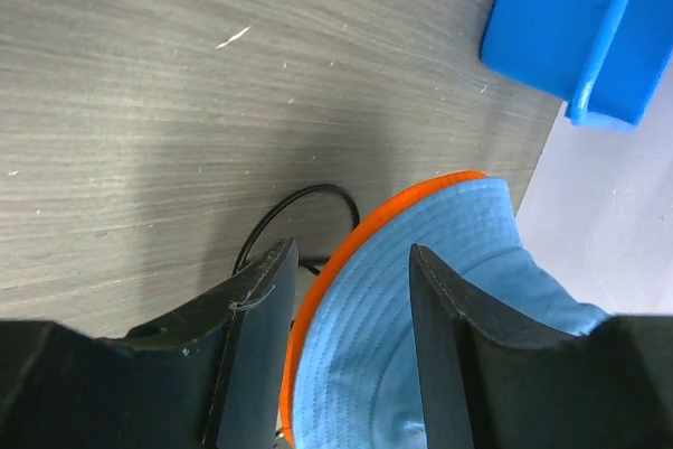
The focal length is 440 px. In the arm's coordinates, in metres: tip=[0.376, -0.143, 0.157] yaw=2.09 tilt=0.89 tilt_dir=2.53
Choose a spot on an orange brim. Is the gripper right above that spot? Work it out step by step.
Orange brim: at (423, 190)
Where the gripper would land: (149, 134)
Gap right in the image ≈ 0.124 m
Gap up in the image ≈ -0.050 m
Image right, in the arm's axes = (cos(yaw), sin(yaw)) = (cos(2.09), sin(2.09)) = (-0.496, 0.868)
Image up, in the arm's axes = (-sin(yaw), cos(yaw)) = (-0.868, -0.496)
Move = gap right × image right + gap up × image up = 0.124 × (-0.496, 0.868) + (-0.050) × (-0.868, -0.496) = (-0.018, 0.132) m
New position = tip + move = (0.376, -0.143) + (-0.018, 0.132) = (0.358, -0.011) m
Distance to move = √((-0.018)² + 0.132²) = 0.133 m
Lined up (within 0.02 m)? 0.133 ≥ 0.02, so no
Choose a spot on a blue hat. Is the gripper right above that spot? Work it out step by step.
Blue hat: at (351, 404)
Where the gripper would land: (149, 134)
Gap right in the image ≈ 0.027 m
Gap up in the image ≈ -0.141 m
Image right, in the arm's axes = (cos(yaw), sin(yaw)) = (cos(2.09), sin(2.09)) = (-0.496, 0.868)
Image up, in the arm's axes = (-sin(yaw), cos(yaw)) = (-0.868, -0.496)
Move = gap right × image right + gap up × image up = 0.027 × (-0.496, 0.868) + (-0.141) × (-0.868, -0.496) = (0.109, 0.093) m
New position = tip + move = (0.376, -0.143) + (0.109, 0.093) = (0.485, -0.050) m
Distance to move = √(0.109² + 0.093²) = 0.143 m
Lined up (within 0.02 m)? 0.143 ≥ 0.02, so no
